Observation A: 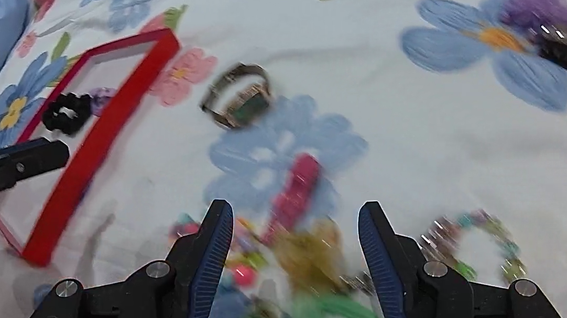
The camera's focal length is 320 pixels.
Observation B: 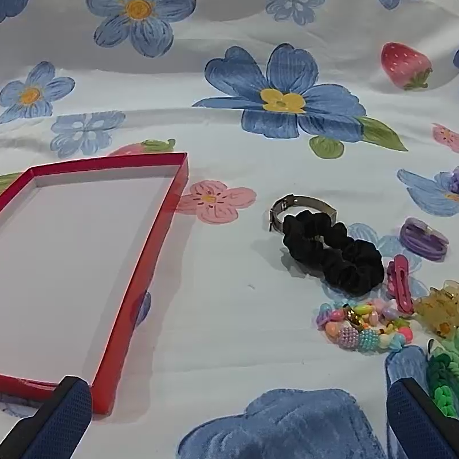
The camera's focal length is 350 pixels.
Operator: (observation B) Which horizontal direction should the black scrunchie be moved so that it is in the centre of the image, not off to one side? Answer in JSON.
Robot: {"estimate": "left"}
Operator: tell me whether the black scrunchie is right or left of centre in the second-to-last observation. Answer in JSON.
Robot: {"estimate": "left"}
